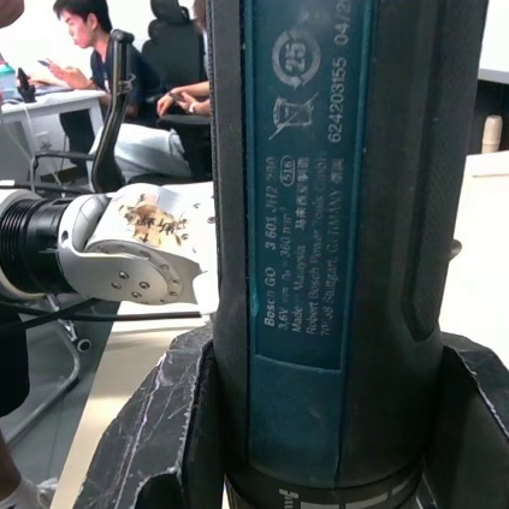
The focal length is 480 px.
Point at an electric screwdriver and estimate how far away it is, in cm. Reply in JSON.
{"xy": [342, 108], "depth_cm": 5.6}
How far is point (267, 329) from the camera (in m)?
0.066
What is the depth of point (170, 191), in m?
0.245
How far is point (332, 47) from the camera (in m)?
0.055
